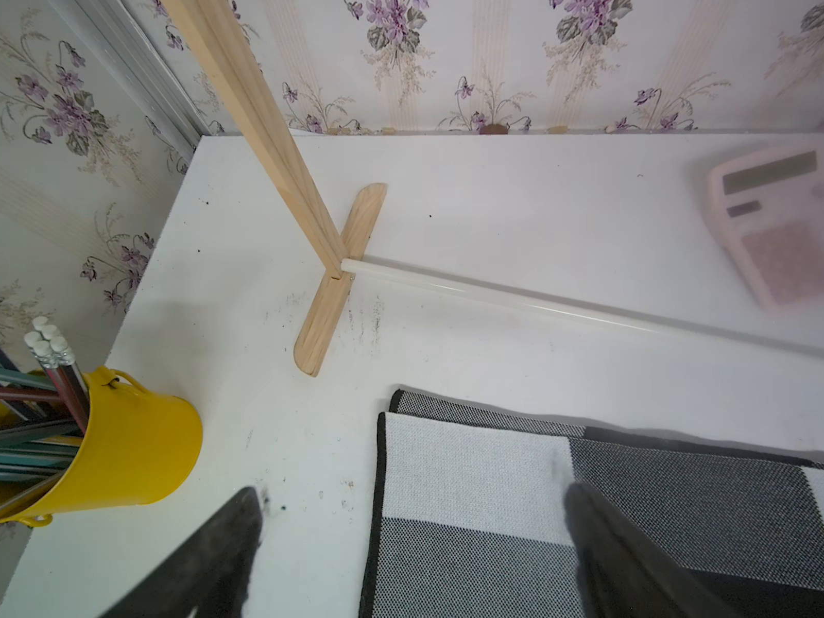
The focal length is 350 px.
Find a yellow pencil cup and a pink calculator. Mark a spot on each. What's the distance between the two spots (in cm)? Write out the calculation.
Yellow pencil cup: pixel (132, 464), depth ≈ 26.6 cm
Pink calculator: pixel (774, 209), depth ≈ 34.1 cm
Difference in the image plane ≈ 60.7 cm
Depth difference = 34.1 - 26.6 = 7.5 cm
Total distance = sqrt(difference in the image plane^2 + depth difference^2) = sqrt(60.7^2 + 7.5^2) = 61.2 cm
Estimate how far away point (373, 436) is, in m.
0.322
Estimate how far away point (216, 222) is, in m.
0.442
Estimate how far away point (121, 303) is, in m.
0.454
